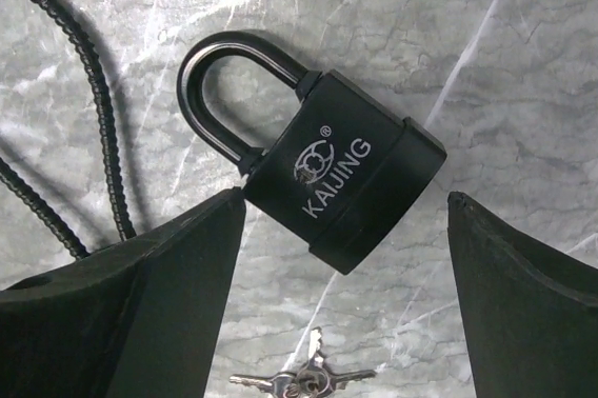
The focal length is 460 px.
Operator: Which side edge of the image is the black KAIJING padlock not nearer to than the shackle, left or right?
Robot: Left
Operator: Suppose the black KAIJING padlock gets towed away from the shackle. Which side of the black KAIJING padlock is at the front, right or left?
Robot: Right
